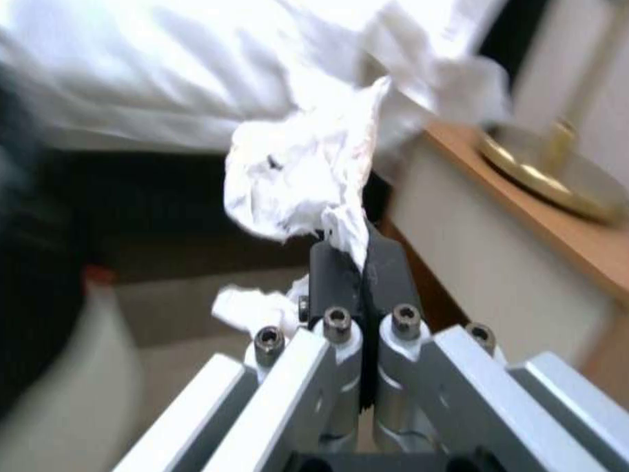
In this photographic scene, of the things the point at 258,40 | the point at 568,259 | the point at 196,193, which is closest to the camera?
the point at 568,259

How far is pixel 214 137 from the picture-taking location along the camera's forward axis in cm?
51.8

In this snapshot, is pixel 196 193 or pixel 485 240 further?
pixel 196 193

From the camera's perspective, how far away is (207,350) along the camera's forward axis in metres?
0.714

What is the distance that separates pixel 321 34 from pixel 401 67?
0.128 metres

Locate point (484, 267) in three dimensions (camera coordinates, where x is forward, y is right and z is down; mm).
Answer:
(497, 255, 35)

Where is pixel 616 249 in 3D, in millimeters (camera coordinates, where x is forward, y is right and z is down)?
(398, 365, 12)

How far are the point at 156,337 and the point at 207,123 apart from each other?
0.392 meters

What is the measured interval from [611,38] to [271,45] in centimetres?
47.2

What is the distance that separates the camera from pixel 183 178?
60.1 centimetres

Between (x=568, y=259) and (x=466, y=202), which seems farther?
(x=466, y=202)

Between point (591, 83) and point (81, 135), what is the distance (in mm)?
735

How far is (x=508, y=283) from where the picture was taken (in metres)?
0.463

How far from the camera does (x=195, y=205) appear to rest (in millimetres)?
635

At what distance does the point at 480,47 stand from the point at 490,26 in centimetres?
4.0

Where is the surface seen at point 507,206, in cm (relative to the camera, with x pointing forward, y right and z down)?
(45.2, 26.3, -3.0)

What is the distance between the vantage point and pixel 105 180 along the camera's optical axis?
0.553 m

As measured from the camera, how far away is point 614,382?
41.1 centimetres

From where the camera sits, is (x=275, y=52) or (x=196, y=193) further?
(x=196, y=193)

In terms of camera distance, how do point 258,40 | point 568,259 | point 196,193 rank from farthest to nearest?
point 196,193 → point 258,40 → point 568,259

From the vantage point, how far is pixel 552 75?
0.771 m

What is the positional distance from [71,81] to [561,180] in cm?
65.5

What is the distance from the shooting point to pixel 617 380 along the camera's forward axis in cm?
41.5
